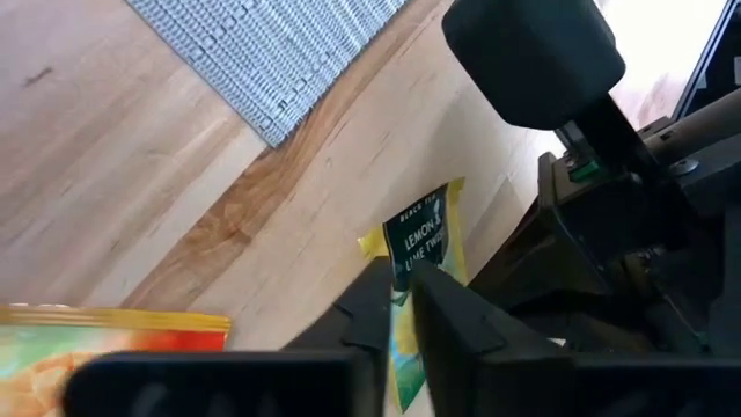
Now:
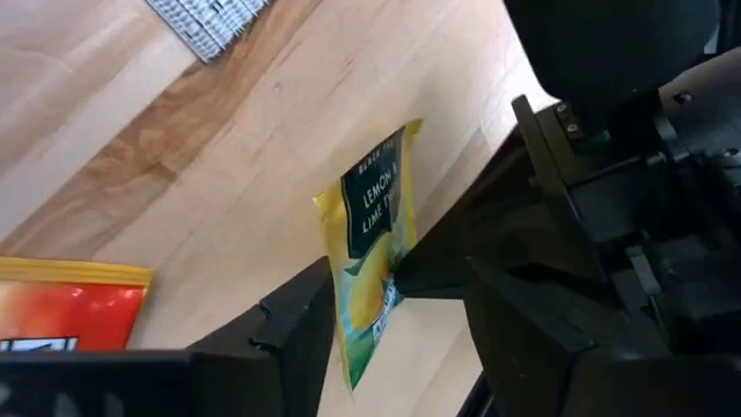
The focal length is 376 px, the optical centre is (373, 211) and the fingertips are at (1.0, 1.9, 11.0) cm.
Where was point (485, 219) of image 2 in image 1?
[519, 257]
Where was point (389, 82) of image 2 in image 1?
[422, 147]
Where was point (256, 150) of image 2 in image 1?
[313, 212]
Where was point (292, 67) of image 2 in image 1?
[340, 144]
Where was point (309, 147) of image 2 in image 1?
[356, 207]
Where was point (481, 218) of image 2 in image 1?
[516, 257]
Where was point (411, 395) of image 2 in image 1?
out of view
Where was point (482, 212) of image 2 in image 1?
[517, 252]
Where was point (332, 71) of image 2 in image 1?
[373, 143]
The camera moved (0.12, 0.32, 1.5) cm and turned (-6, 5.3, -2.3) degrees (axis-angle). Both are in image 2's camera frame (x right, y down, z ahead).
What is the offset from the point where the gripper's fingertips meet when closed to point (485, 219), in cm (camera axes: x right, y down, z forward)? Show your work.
In image 1: (519, 257)
Lens distortion: small
With the camera's turn undone = (519, 257) rotated by (6, -5.3, 2.3) degrees = (478, 221)
Shift in x = 478 - 485 = -7 px, too small to triangulate
Depth by eye ≈ 10.6 cm
Right of the camera = (x - centre x) × depth / focal length = (485 - 373) × 10.6 / 376 = 3.2 cm
Down from the camera = (y - centre y) × depth / focal length = (219 - 211) × 10.6 / 376 = 0.2 cm
Offset = (right, down, depth) - fingertips = (3.2, 0.2, 10.6) - (1.0, 1.9, 11.0) = (2.2, -1.7, -0.4) cm
If I closed now, would that point be between the fingertips? maybe
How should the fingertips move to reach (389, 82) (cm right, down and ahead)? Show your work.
In image 1: (422, 147)
Lens distortion: small
With the camera's turn undone = (422, 147) rotated by (6, -5.3, 2.3) degrees = (391, 108)
Shift in y = 108 - 82 = 26 px
Pixels from centre = 108 - 211 = -103 px
Depth = (focal length × move down - pixels from centre × move ahead) / shift = (376 × 0.32 - (-103) × 1.5) / 26 = (120.32 - (-154.5)) / 26 = 274.82 / 26 = 10.6 cm
Right of the camera = (x - centre x) × depth / focal length = (389 - 373) × 10.6 / 376 = 0.5 cm
Down from the camera = (y - centre y) × depth / focal length = (82 - 211) × 10.6 / 376 = -3.6 cm
Offset = (right, down, depth) - fingertips = (0.5, -3.6, 10.6) - (1.0, 1.9, 11.0) = (-0.5, -5.5, -0.4) cm
If I closed now, would that point be between the fingertips? no
